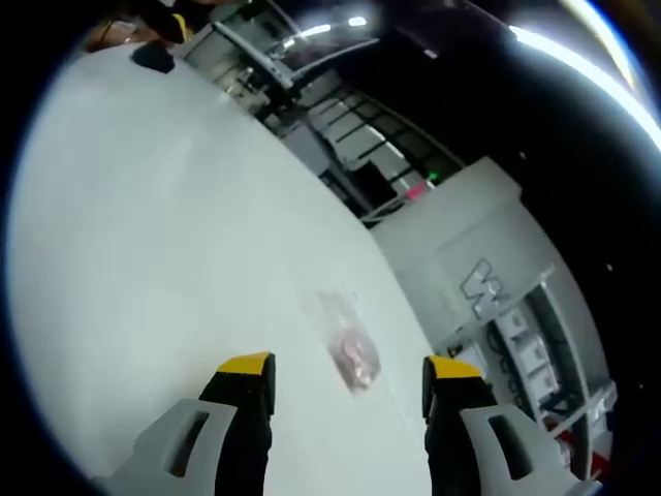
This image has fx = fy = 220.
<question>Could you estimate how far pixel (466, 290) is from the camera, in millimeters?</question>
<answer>roughly 2272 millimeters</answer>
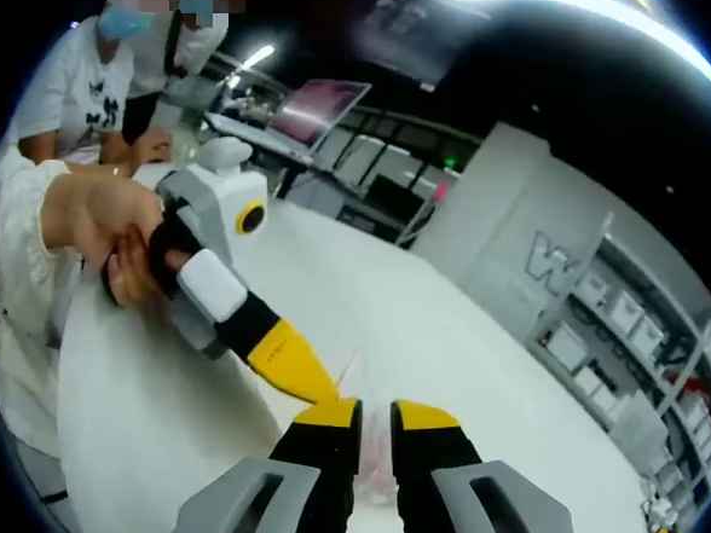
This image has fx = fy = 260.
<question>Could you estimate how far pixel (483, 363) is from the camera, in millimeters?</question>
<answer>roughly 452 millimeters</answer>
